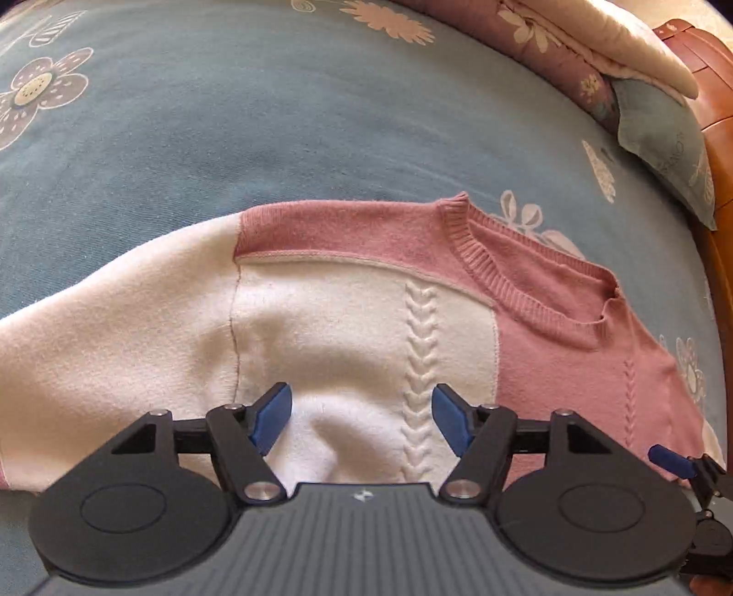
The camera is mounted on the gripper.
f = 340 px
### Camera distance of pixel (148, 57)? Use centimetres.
about 21.2 centimetres

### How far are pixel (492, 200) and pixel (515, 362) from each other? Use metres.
about 0.144 metres

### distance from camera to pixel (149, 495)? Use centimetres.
about 5.2 centimetres

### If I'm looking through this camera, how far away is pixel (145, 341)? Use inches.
about 5.7 inches

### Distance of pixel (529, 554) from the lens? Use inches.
about 1.6 inches

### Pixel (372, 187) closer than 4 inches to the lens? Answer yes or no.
no

